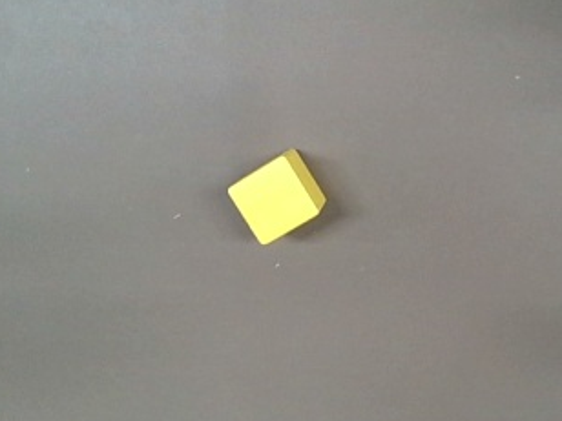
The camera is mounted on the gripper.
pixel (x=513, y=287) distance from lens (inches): 20.7
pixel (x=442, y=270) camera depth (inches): 21.1
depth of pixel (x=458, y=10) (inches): 19.6
